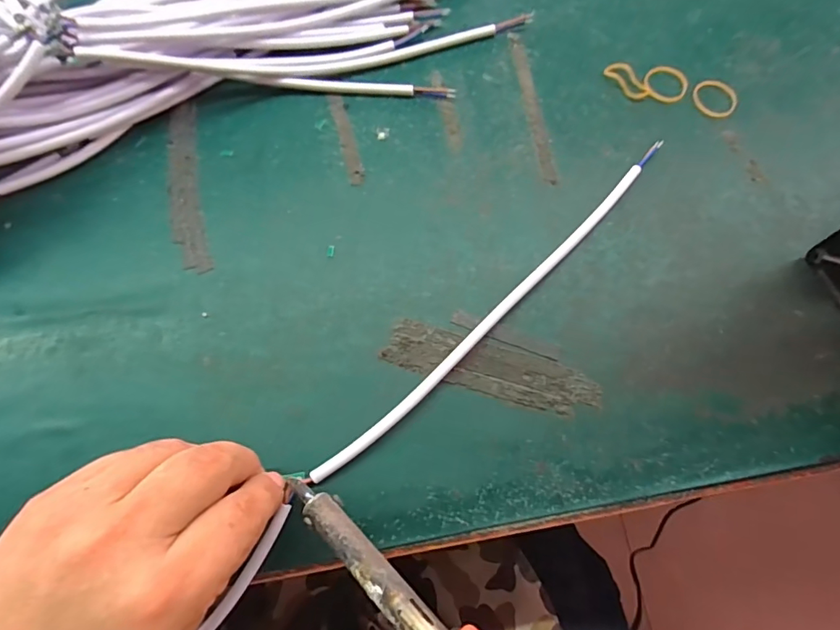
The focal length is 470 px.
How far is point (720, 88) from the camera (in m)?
0.33
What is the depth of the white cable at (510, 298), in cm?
27.6
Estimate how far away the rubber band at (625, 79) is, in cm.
33.7
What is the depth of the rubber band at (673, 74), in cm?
33.7
